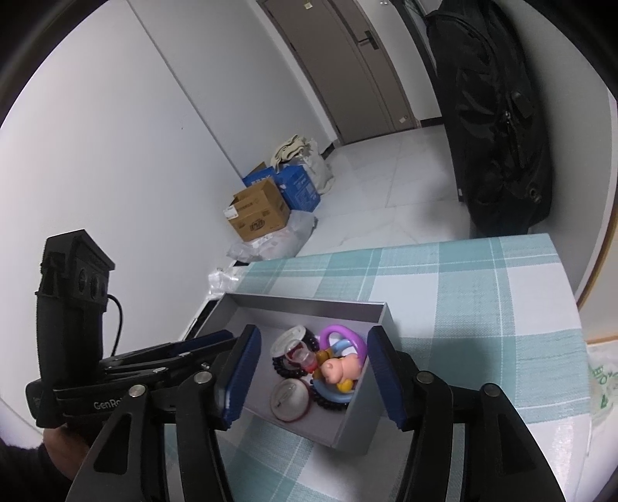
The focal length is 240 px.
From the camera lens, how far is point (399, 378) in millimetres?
74

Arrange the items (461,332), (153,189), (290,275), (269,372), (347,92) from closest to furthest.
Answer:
(461,332), (269,372), (290,275), (153,189), (347,92)

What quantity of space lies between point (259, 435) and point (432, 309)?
7.67 inches

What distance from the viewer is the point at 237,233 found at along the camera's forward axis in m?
1.275

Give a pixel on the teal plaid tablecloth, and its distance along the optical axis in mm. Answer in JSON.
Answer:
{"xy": [464, 289], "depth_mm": 190}

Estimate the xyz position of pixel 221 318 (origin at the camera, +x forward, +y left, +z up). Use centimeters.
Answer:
(24.4, 10.3, -5.5)

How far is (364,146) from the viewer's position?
6.512ft

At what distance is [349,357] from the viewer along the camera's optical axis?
0.156m

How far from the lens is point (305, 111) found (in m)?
1.917

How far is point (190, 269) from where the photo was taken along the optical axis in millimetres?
1033

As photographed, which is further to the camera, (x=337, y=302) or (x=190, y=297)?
(x=190, y=297)

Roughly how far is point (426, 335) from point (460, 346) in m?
0.032

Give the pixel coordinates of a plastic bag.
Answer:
[601,390]

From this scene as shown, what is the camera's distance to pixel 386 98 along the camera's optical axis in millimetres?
1750

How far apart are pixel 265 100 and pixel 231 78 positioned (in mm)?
354

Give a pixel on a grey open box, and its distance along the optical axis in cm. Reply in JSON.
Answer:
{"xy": [309, 306], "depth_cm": 19.3}

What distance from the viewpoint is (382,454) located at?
0.125 m

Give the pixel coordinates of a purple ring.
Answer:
(340,329)

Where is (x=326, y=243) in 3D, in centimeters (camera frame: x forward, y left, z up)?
(112.5, -5.7, 11.7)

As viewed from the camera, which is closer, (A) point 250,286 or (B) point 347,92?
(A) point 250,286

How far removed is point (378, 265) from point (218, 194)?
1.146 metres
